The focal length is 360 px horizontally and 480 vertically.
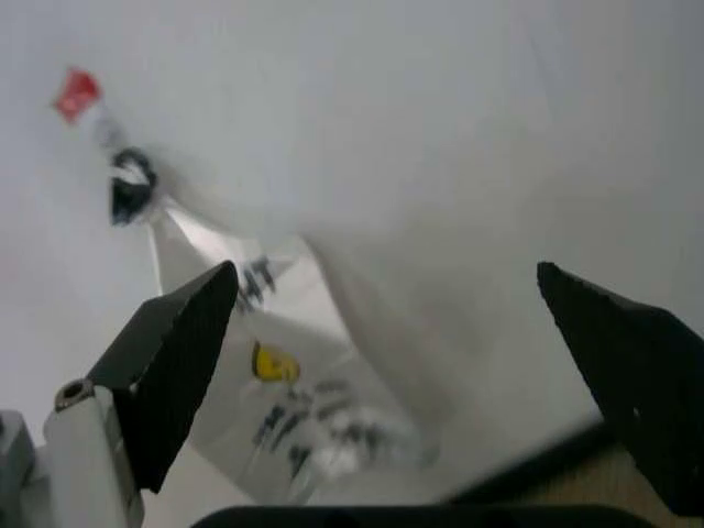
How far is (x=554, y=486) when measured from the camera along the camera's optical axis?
502 millimetres

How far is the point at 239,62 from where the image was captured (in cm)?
36.3

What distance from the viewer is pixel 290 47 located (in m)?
0.352

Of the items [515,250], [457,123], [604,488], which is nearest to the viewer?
[457,123]

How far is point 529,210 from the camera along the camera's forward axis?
37.8 cm

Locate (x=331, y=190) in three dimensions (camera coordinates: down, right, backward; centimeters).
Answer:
(-6.3, -1.8, -39.9)

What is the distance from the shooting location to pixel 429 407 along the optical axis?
49.3cm

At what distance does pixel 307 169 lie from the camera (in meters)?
0.393

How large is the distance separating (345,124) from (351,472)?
0.401m

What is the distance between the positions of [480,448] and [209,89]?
1.616ft

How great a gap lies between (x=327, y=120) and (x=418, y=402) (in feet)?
0.999

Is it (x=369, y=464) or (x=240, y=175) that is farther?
(x=369, y=464)

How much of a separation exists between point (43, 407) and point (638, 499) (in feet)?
2.922

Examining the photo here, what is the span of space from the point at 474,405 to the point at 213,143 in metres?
0.411

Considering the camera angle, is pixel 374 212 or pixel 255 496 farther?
pixel 255 496

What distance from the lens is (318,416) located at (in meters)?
0.497

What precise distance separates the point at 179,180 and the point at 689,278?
57.5 centimetres

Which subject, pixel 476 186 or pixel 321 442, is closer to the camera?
pixel 476 186

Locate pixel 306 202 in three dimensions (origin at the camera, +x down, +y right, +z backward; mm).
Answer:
(-54, -48, -408)

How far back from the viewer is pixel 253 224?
1.398ft

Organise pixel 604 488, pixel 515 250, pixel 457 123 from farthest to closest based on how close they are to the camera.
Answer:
1. pixel 604 488
2. pixel 515 250
3. pixel 457 123

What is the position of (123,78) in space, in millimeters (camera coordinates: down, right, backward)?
(-153, -244, -385)

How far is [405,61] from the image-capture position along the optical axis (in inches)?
13.48
